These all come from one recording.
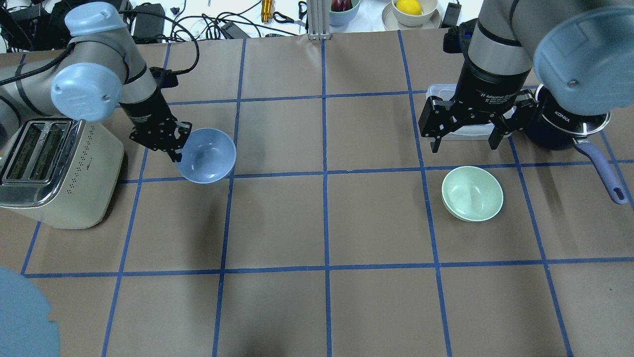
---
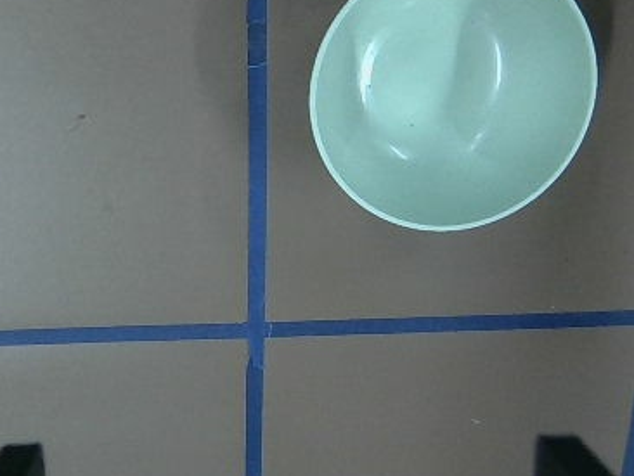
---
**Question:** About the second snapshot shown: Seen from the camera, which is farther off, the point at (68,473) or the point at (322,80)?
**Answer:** point at (68,473)

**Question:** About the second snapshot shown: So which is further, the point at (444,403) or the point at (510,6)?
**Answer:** point at (444,403)

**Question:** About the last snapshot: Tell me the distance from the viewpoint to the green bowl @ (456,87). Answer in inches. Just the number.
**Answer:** 17.0

